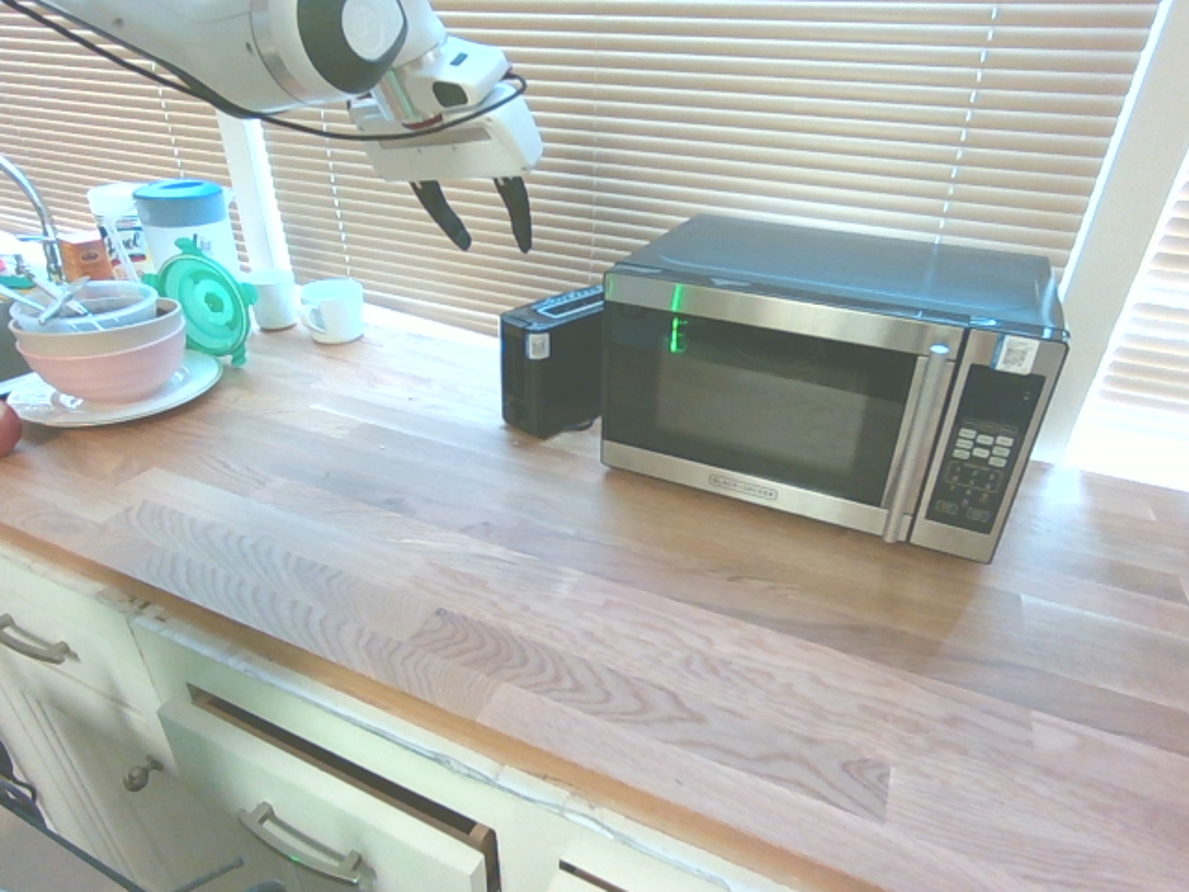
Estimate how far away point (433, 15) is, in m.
0.636
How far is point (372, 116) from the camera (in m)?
0.718
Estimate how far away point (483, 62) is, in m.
0.643
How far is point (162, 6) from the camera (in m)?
0.539
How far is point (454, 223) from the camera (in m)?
0.809
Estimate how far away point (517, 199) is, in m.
0.743
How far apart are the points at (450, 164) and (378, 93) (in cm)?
9.3
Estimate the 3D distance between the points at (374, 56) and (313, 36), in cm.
4.8
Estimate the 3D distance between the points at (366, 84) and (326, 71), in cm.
3.5
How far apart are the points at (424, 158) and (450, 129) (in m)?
0.054
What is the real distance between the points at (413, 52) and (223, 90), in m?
0.157
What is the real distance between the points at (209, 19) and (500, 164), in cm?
25.5
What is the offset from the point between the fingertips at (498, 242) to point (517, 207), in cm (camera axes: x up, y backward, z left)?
1.6, 7.1, -2.8
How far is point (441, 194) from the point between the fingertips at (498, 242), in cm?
7.9
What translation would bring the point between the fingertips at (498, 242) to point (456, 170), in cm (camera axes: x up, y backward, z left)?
4.8, 8.8, 3.1
